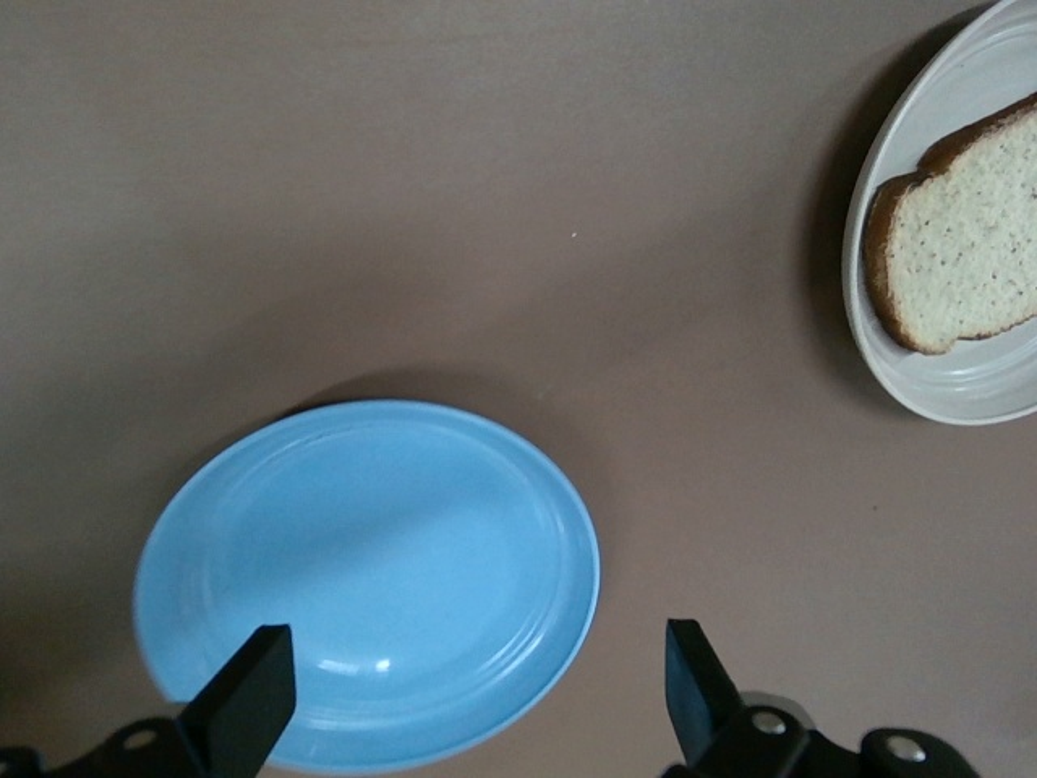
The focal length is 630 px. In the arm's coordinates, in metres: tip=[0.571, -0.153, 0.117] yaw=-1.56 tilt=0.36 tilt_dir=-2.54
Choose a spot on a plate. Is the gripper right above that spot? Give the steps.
Plate: pixel (423, 550)
Going straight down, the gripper lands at: (442, 442)
Offset right in the picture ≈ -0.013 m
Offset up in the picture ≈ -0.057 m
Picture right, in the arm's axes = (cos(yaw), sin(yaw)) = (cos(-1.56), sin(-1.56)) = (0.011, -1.000)
Picture up, in the arm's axes = (-sin(yaw), cos(yaw)) = (1.000, 0.011)
Move = offset right × picture right + offset up × picture up = -0.013 × (0.011, -1.000) + (-0.057) × (1.000, 0.011) = (-0.057, 0.012) m
Target = tip + move = (0.571, -0.153) + (-0.057, 0.012) = (0.514, -0.141) m
Distance to move = √((-0.057)² + 0.012²) = 0.058 m
Lined up (within 0.02 m)? 0.058 ≥ 0.02, so no
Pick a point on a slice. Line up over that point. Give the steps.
Slice: pixel (951, 226)
Going straight down, the gripper lands at: (442, 442)
Offset right in the picture ≈ 0.237 m
Offset up in the picture ≈ 0.079 m
Picture right, in the arm's axes = (cos(yaw), sin(yaw)) = (cos(-1.56), sin(-1.56)) = (0.011, -1.000)
Picture up, in the arm's axes = (-sin(yaw), cos(yaw)) = (1.000, 0.011)
Move = offset right × picture right + offset up × picture up = 0.237 × (0.011, -1.000) + 0.079 × (1.000, 0.011) = (0.082, -0.236) m
Target = tip + move = (0.571, -0.153) + (0.082, -0.236) = (0.653, -0.389) m
Distance to move = √(0.082² + (-0.236)²) = 0.250 m
Lined up to begin with (within 0.02 m)? 0.250 ≥ 0.02, so no
